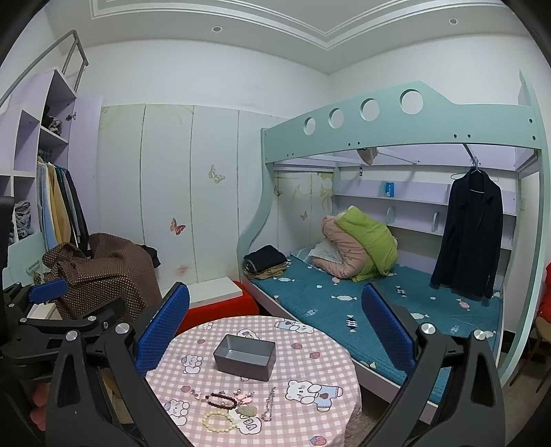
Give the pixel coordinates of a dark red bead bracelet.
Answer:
(221, 401)

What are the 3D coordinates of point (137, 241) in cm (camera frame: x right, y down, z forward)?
(-101.7, 12.9, 134.3)

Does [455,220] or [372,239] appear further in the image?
[372,239]

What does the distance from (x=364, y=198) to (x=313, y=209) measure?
0.540m

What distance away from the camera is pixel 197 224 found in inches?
62.22

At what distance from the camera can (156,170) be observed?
1353mm

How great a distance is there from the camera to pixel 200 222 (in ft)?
5.224

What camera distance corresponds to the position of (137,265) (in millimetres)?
873

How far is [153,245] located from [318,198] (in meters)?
1.630

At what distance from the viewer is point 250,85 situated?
1639 millimetres

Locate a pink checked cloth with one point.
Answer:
(310, 423)

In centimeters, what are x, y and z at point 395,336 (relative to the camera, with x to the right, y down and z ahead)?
(5.6, 5.3, 7.7)

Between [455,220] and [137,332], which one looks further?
[455,220]

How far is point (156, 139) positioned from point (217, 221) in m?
0.820

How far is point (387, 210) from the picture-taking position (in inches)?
69.41

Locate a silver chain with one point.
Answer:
(269, 404)

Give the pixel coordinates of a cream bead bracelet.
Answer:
[218, 421]

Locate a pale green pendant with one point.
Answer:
(247, 410)

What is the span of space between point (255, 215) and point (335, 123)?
102.0 centimetres

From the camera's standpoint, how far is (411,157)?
148.5 cm

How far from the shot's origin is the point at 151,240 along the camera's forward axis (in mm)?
1398

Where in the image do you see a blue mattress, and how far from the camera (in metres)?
[344,309], 1.149 metres

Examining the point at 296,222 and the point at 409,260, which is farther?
the point at 296,222
